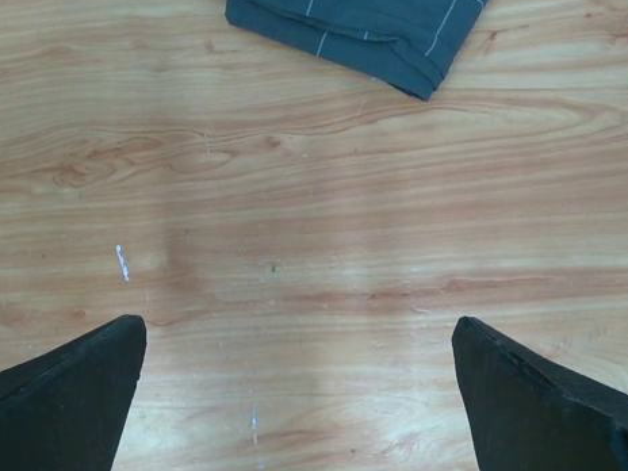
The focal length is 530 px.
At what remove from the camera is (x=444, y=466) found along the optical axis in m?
0.35

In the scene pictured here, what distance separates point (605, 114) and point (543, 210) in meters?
0.08

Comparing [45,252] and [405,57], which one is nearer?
[405,57]

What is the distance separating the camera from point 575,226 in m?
0.36

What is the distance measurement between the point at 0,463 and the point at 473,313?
1.036 ft

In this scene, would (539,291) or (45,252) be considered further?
(45,252)

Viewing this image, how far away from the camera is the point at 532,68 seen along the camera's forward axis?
0.37 metres

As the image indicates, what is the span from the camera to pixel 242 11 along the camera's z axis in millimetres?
367

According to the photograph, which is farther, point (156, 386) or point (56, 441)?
point (156, 386)

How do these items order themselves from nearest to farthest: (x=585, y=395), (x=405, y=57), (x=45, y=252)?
(x=585, y=395), (x=405, y=57), (x=45, y=252)

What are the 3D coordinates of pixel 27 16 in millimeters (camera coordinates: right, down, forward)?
(-211, -161, 396)

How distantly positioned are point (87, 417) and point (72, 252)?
29.1 cm

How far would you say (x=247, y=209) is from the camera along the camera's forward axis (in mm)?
372

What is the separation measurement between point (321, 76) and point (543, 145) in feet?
0.53

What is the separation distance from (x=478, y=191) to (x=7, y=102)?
13.62 inches

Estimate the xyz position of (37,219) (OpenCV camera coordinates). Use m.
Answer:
(-0.200, -0.011, 0.381)

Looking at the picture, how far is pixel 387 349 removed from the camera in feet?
1.17

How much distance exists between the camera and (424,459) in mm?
348

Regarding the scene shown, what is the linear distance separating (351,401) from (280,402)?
0.05 meters

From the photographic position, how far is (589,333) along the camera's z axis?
0.35 metres

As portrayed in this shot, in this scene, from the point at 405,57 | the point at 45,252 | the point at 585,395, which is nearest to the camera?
the point at 585,395

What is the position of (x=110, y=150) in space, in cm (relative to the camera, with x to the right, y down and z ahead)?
(-14.6, -6.1, 38.2)

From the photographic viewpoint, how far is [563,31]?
0.37m
